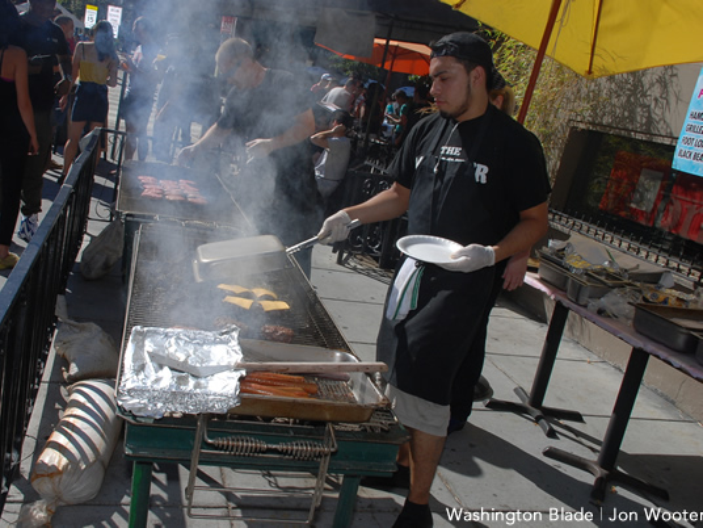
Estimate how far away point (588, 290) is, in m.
3.98
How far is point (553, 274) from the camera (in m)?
4.29
